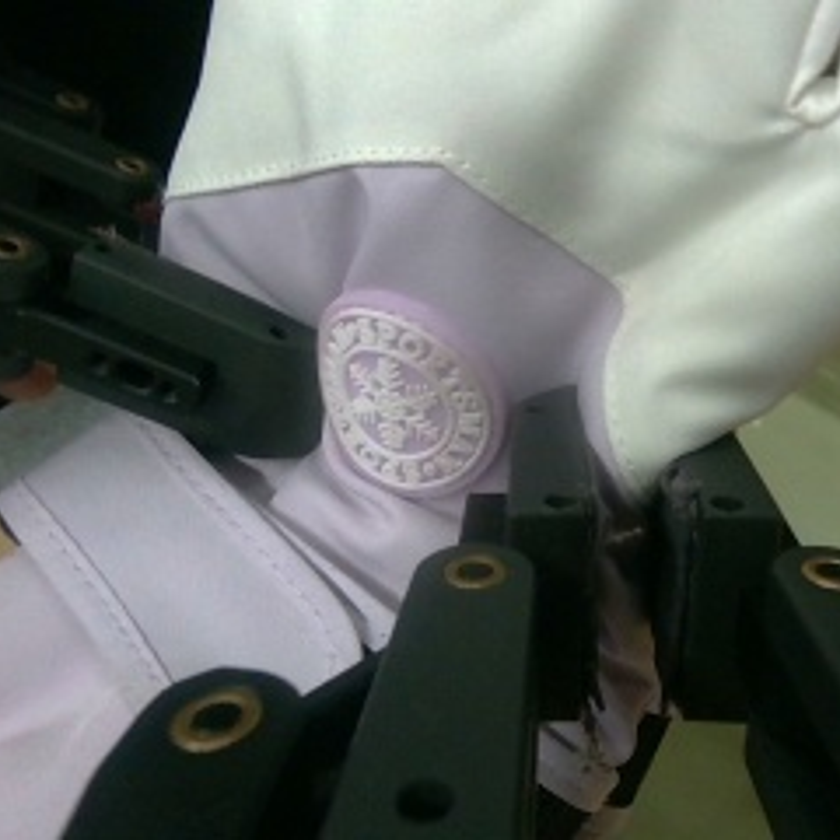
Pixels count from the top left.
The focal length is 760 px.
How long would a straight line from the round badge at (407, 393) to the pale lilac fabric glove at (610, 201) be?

3.5 cm

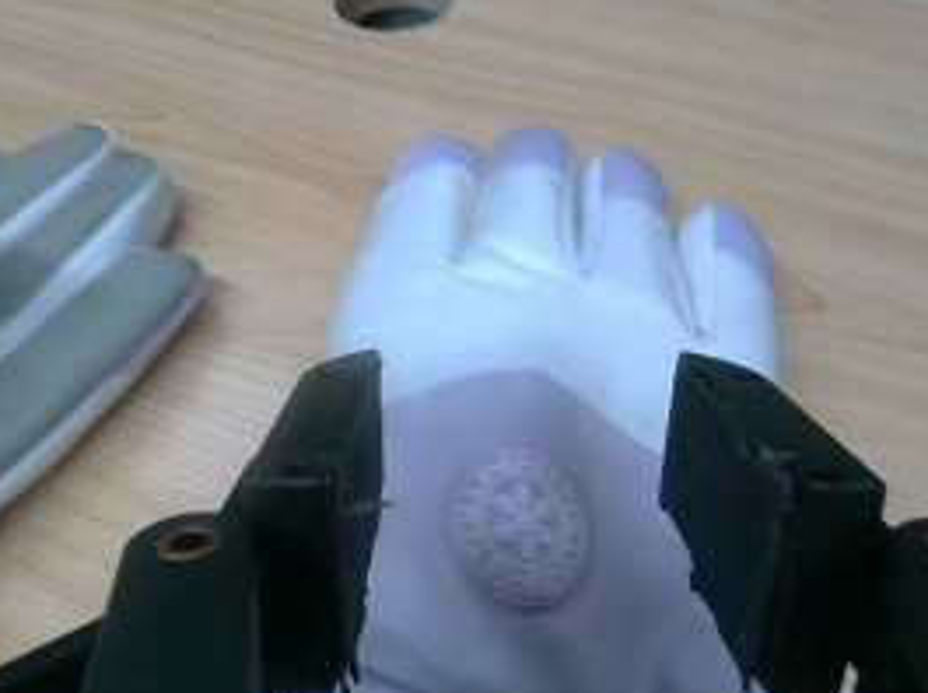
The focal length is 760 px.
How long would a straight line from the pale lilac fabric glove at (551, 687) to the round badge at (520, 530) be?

2.5 cm

